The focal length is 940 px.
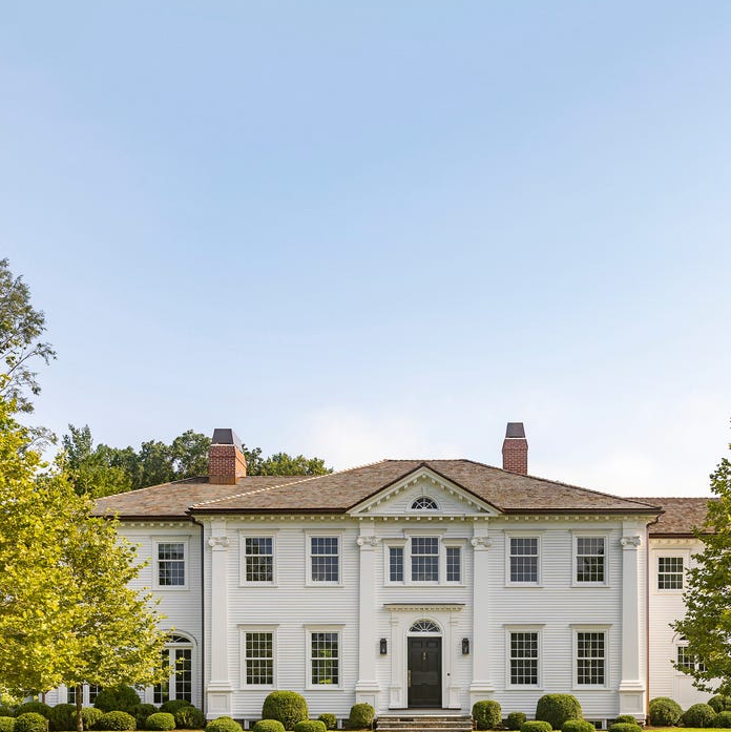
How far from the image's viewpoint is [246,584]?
109ft

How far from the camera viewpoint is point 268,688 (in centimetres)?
3235

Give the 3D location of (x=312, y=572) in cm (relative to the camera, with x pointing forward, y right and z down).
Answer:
(3304, -185, 730)

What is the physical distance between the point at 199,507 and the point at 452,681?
34.7ft

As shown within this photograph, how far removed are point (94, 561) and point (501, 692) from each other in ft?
48.2

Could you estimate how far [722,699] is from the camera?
32286mm

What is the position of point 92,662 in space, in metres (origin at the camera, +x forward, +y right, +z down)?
(24.48, -7.00, 7.65)

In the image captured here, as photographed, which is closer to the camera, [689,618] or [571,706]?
[689,618]

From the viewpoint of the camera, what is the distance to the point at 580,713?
3047cm

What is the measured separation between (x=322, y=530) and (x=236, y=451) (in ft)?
25.2

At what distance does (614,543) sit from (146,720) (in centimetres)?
1702

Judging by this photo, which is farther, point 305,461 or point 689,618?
point 305,461

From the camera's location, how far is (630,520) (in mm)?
32241

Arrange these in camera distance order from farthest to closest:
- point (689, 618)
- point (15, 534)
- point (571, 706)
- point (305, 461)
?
point (305, 461)
point (571, 706)
point (689, 618)
point (15, 534)

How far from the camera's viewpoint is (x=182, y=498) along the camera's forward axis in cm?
3646

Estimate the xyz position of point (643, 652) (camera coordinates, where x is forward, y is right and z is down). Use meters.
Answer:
(32.38, 9.81, 10.14)

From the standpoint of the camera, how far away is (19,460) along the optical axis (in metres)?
20.9

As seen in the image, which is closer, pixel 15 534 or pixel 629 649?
pixel 15 534

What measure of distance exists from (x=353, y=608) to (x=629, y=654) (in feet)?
31.7

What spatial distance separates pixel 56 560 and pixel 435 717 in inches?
577

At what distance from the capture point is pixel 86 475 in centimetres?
5232

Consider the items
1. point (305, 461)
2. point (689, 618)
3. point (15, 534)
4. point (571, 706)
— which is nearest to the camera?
point (15, 534)

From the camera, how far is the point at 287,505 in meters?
33.2
